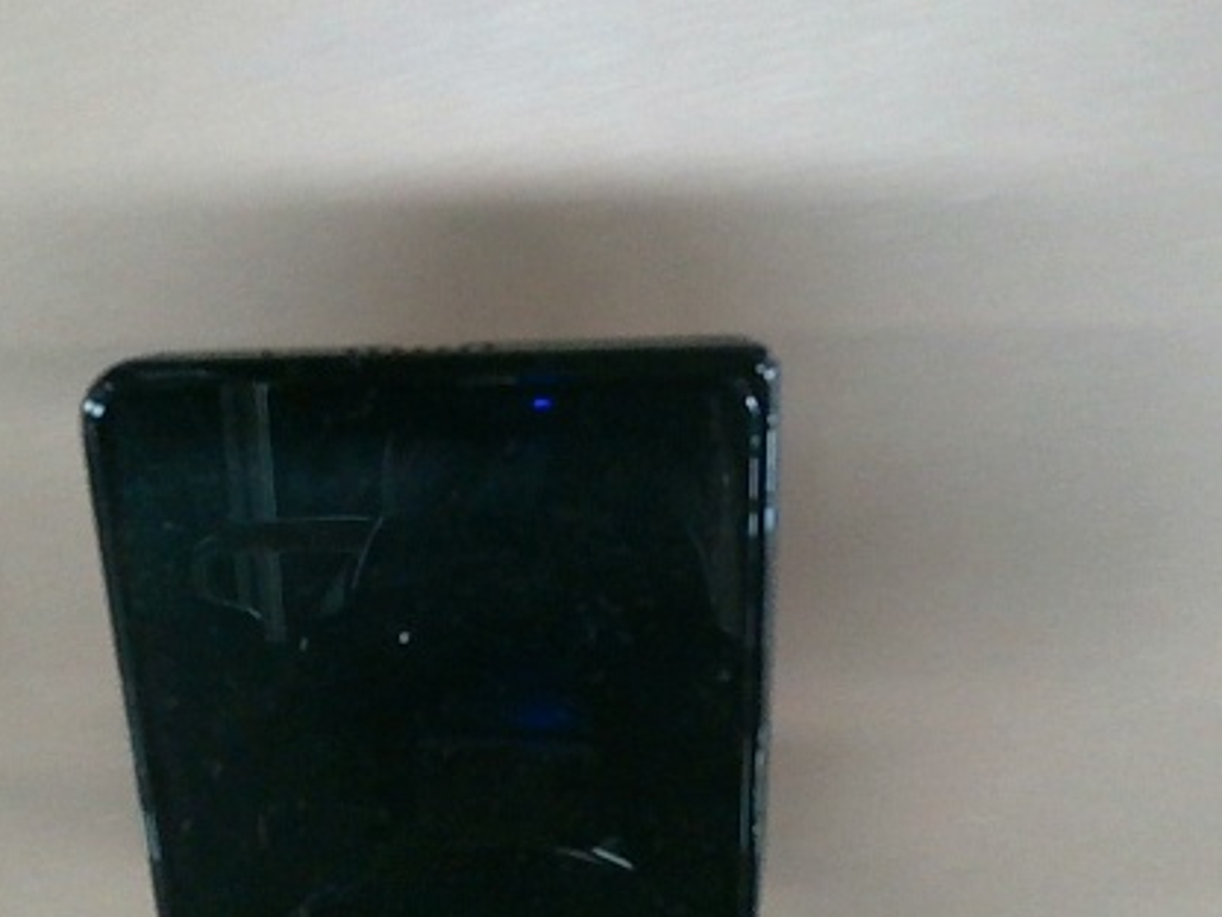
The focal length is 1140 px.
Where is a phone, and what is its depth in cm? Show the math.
Pixel: (439, 601)
Endpoints: (146, 809), (759, 803)
Span in pixels = sqrt((759 - 146)^2 + (809 - 803)^2) = 613 px
Real span: about 6.8 cm
Distance = focal length * real span / span in pixels = 1140 * 6.8 / 613 = 12.6 cm
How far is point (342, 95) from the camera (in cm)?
16.9
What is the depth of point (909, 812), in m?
0.204
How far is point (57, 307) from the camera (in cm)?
18.3
